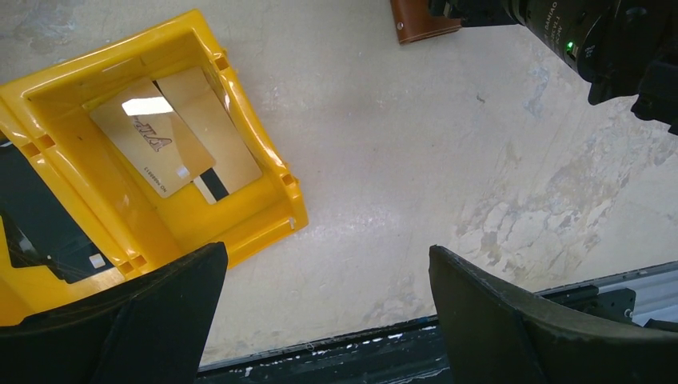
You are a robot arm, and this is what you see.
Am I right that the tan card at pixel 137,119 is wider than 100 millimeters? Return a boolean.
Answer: false
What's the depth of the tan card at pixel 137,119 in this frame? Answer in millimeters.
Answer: 272 millimeters
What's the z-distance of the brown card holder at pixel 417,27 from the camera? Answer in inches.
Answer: 12.7 inches
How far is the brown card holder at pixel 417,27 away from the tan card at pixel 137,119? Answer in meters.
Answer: 0.259 meters
